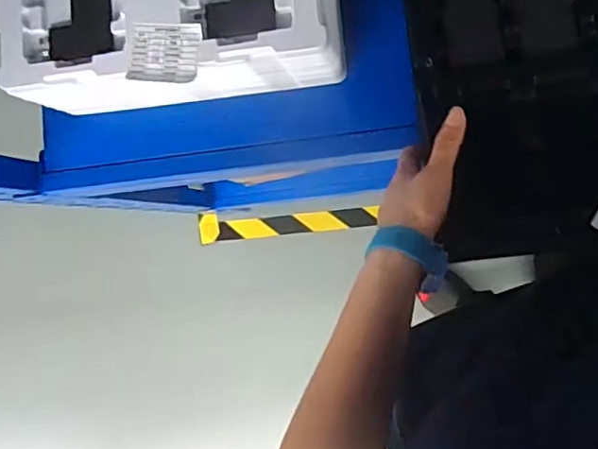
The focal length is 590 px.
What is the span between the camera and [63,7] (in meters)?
0.50

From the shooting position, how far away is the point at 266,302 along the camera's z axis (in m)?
2.43

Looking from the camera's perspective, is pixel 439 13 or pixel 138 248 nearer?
pixel 439 13

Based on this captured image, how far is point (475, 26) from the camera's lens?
467 millimetres

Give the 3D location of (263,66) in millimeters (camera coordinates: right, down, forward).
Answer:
(-29, -131, 481)

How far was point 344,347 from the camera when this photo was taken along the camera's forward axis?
404 millimetres

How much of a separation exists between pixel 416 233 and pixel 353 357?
95 millimetres

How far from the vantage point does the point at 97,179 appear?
669 mm

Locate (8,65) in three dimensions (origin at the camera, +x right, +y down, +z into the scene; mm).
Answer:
(-240, -132, 488)

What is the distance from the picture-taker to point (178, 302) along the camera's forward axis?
7.963 ft

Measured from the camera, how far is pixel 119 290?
93.68 inches

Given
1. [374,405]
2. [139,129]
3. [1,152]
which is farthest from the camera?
[139,129]

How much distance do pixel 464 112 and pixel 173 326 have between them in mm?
2099

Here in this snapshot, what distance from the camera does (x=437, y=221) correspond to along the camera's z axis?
42.7cm

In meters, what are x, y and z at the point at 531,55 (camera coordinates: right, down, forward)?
(0.187, -0.136, 0.455)

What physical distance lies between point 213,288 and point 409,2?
2.07m

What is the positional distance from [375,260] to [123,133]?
1.238 ft

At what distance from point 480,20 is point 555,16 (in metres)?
0.06

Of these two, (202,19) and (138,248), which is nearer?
(202,19)

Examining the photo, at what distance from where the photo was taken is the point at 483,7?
1.533 feet

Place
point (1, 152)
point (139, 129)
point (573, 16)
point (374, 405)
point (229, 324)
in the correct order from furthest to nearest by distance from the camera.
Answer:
point (229, 324) → point (139, 129) → point (1, 152) → point (573, 16) → point (374, 405)

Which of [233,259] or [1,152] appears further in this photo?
[233,259]
